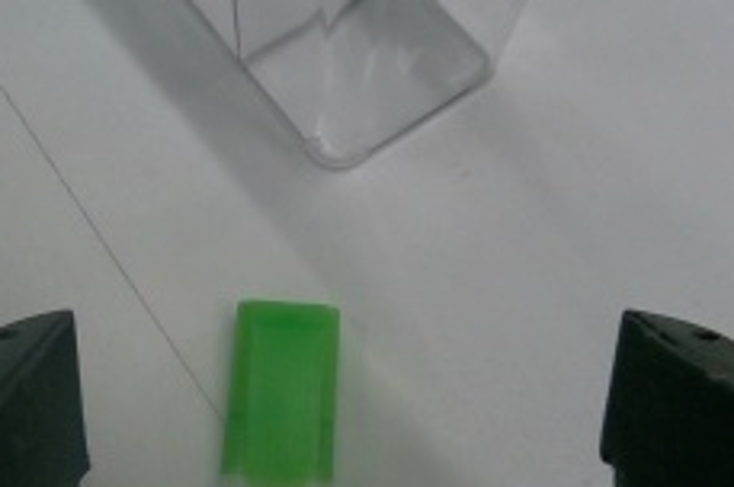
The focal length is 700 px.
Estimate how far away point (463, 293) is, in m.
0.172
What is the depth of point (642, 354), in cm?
8.9
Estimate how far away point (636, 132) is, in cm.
18.6
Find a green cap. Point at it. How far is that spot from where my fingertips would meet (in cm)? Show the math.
Where the fingertips would meet: pixel (336, 350), depth ≈ 11.2 cm
Green cap: pixel (283, 376), depth ≈ 15.1 cm
Forward = object depth - fingertip depth = 15.1 - 11.2 = 3.9 cm
Right of the fingertips ≈ -0.8 cm
Down from the fingertips ≈ 0.8 cm
Total distance = √(forward² + right² + down²) = √(3.9² + (-0.8)² + 0.8²) = 4.1 cm
